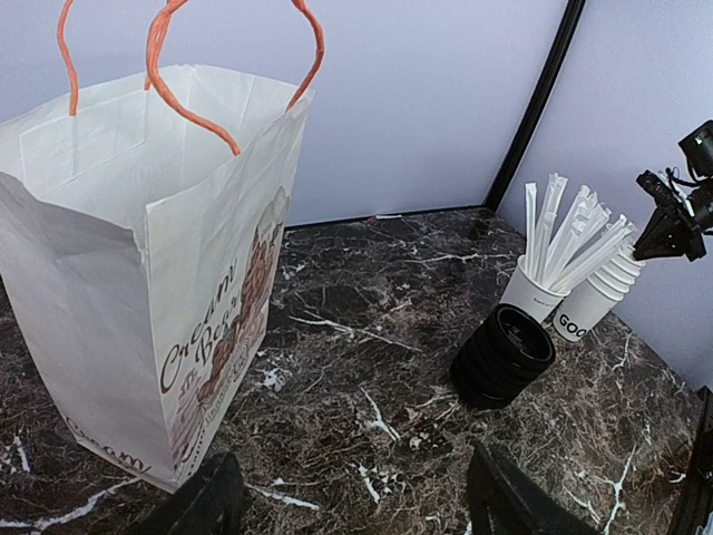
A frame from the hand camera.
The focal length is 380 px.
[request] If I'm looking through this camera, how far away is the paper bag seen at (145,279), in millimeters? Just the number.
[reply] 113
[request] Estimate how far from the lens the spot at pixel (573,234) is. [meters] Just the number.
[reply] 0.403
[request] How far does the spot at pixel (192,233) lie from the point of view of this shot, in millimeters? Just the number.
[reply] 127
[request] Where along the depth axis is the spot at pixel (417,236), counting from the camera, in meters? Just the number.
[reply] 0.691
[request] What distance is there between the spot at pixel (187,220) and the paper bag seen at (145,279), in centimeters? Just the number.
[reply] 2.4
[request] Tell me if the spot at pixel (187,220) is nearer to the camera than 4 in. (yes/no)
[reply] No.
